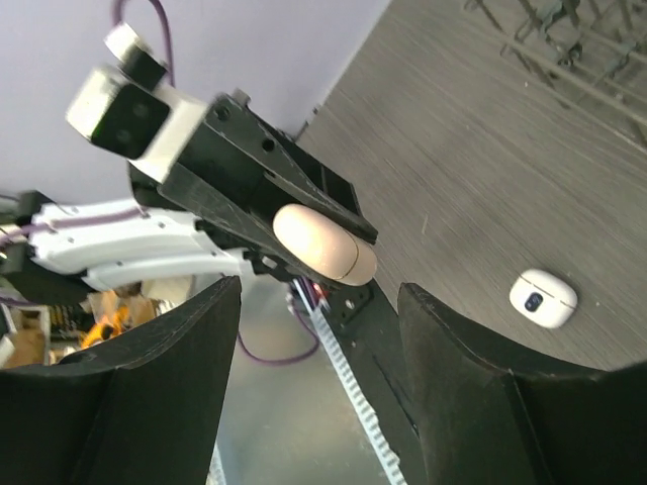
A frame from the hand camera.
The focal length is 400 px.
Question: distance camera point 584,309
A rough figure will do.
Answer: The depth is 35 centimeters.

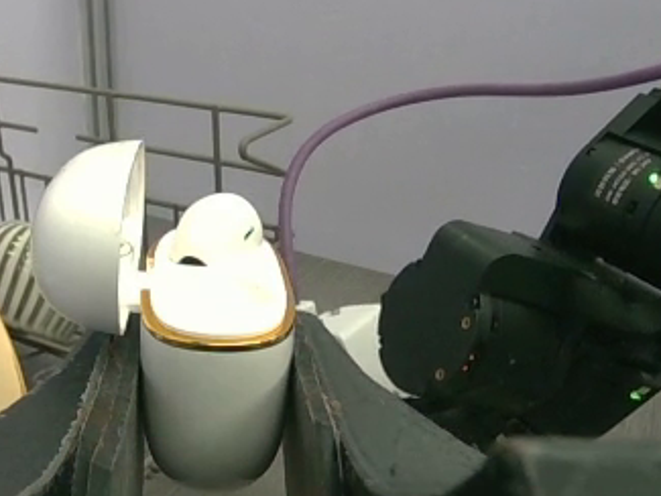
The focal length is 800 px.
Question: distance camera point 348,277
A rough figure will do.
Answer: The depth is 85 centimeters.

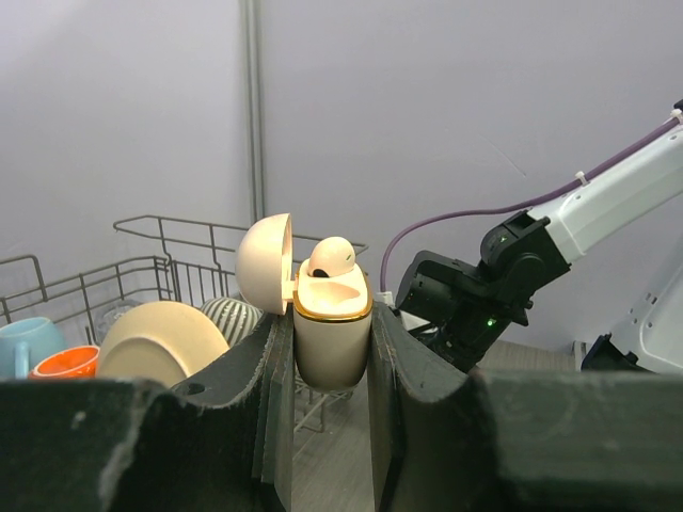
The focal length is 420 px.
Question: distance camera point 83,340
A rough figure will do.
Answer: The depth is 68 centimeters.

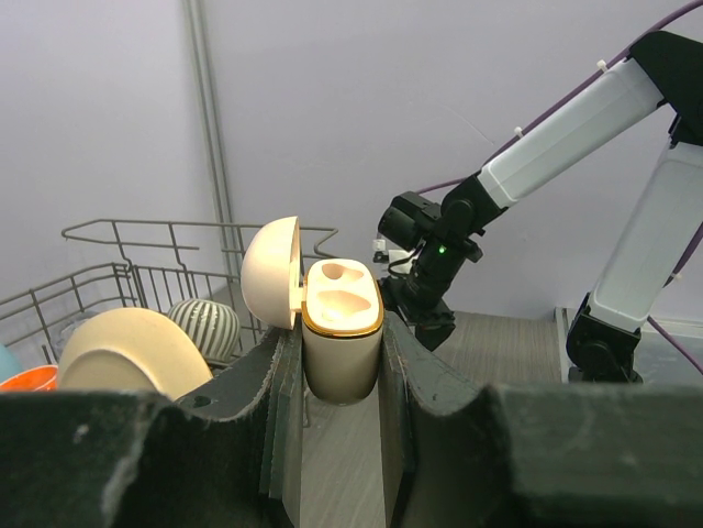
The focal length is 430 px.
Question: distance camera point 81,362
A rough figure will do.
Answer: The depth is 37 centimeters.

